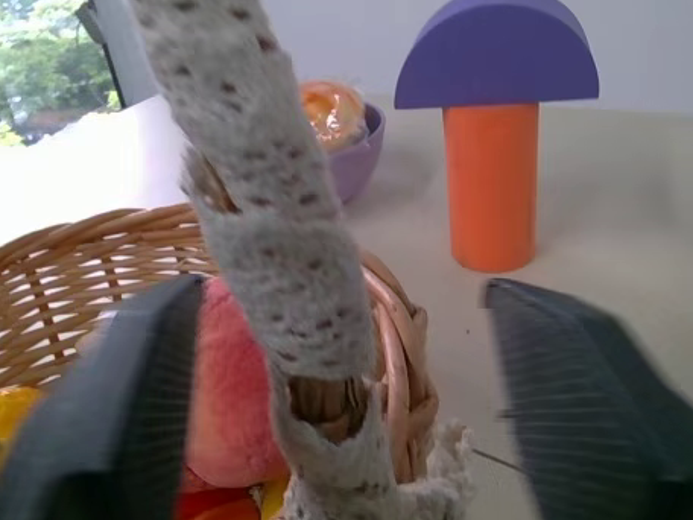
How far away does the spot at pixel 411,79 sit from the point where this was shot?
1: 21.7cm 2: 31.2cm 3: 15.1cm 4: 10.6cm
2
How far away does the spot at pixel 429,397 sit from the point where this was shot?
1: 7.2cm 2: 15.3cm
2
How far away does the spot at pixel 598,321 sit from the point where this was shot?
1: 3.8cm 2: 1.8cm 3: 8.1cm
3
